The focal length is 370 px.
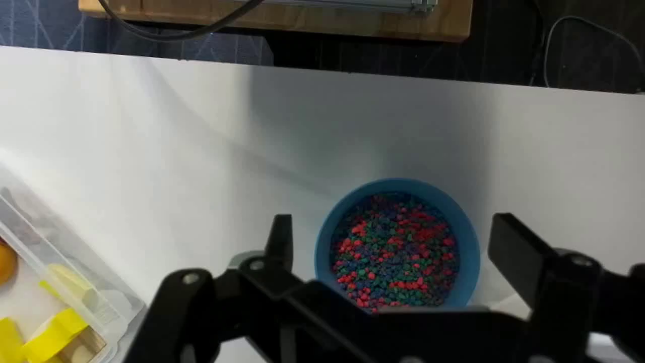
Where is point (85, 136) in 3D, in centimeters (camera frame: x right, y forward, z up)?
(-29.6, 45.9, 5.9)

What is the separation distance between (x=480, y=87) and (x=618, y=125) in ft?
0.542

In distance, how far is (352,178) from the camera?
45.0 cm

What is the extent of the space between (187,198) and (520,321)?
1.402ft

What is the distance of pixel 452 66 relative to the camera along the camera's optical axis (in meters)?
1.175

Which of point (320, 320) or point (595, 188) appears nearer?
point (320, 320)

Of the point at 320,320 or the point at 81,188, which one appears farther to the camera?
the point at 81,188

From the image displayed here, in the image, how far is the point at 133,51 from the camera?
1.180m

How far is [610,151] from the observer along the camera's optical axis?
435mm

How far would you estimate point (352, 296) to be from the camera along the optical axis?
42.9 centimetres

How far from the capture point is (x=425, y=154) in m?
0.444

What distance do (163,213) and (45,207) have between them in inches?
5.92

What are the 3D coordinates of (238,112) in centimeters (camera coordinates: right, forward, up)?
(-10.4, 44.9, 8.7)

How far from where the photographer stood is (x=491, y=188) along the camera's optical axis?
44.4cm

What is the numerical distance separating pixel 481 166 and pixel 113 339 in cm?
48.9

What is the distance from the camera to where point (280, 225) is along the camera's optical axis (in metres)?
0.146

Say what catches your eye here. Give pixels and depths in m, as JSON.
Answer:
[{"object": "white tabletop", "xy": [176, 126], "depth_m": 0.454}]
